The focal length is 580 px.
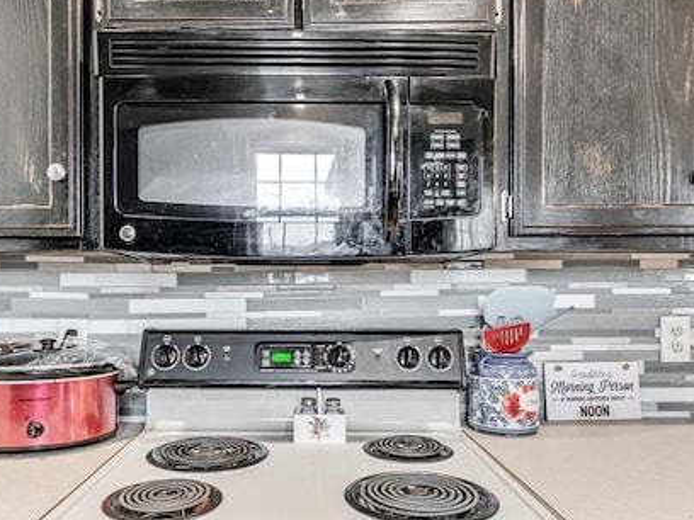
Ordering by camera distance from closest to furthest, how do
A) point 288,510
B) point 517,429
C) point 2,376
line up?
point 288,510
point 2,376
point 517,429

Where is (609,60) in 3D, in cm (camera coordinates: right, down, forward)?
(53, -40, 126)

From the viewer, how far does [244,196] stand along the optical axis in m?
1.14

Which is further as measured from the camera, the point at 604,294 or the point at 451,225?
the point at 604,294

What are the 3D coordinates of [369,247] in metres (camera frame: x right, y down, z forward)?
(0.04, -0.02, 1.17)

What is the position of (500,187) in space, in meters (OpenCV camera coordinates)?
(0.31, -0.15, 1.24)

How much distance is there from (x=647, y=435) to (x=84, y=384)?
131 cm

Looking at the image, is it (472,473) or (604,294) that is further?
(604,294)

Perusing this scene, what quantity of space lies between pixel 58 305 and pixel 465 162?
108cm

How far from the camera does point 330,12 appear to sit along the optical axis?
121 cm

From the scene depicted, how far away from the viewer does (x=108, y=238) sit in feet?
3.70

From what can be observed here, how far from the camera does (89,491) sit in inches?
37.9

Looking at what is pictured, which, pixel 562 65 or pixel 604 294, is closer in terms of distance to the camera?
pixel 562 65

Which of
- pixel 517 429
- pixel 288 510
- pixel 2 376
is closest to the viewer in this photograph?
pixel 288 510

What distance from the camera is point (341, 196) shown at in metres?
1.17

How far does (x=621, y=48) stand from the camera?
126cm

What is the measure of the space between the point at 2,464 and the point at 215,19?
1.00m

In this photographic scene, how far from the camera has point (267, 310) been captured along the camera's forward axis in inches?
59.9

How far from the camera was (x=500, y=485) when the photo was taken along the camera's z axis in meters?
1.07

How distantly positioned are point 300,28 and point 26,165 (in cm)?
62

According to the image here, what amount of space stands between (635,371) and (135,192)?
1335 mm

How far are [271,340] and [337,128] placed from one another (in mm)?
544

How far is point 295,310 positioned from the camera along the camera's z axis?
5.01 feet
